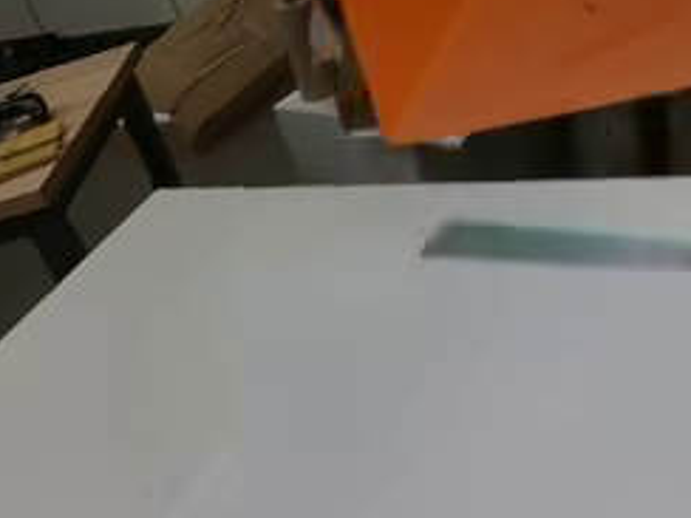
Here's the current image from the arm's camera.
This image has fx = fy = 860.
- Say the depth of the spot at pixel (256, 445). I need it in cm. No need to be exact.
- Its depth is about 51 centimetres.
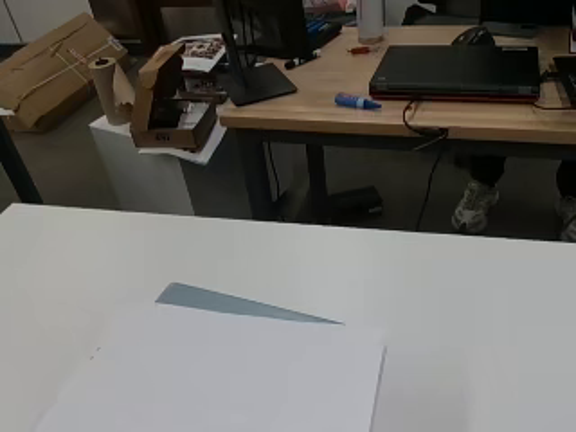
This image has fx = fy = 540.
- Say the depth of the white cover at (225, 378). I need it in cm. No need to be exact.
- Its depth is about 37 centimetres.
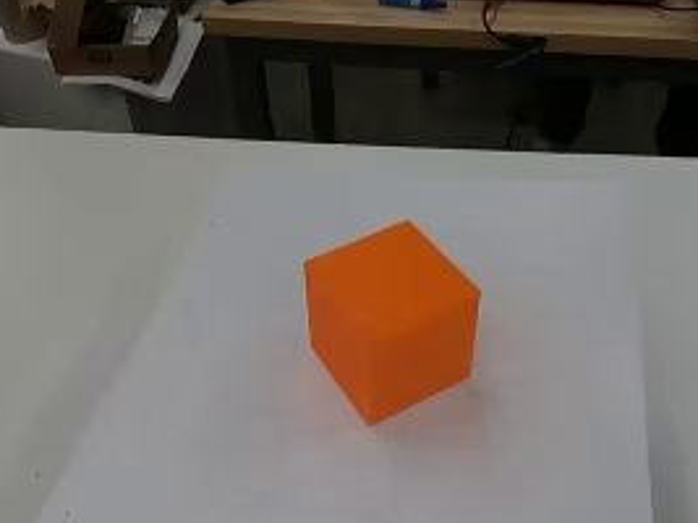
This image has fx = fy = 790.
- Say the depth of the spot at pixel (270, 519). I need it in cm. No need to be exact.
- Its depth is about 28 centimetres.
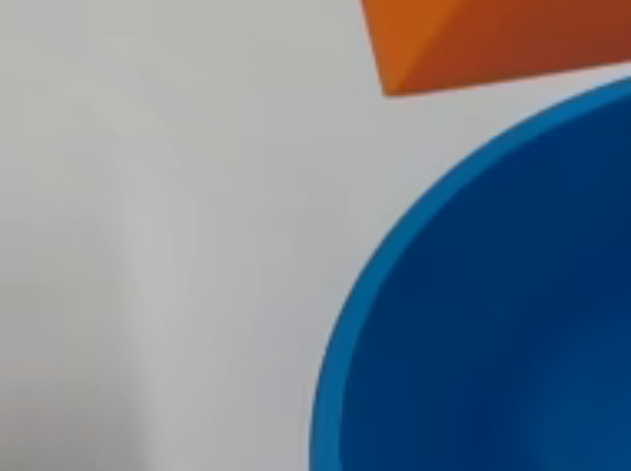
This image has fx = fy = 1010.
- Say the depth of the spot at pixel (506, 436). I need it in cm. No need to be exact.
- Its depth is about 27 centimetres.
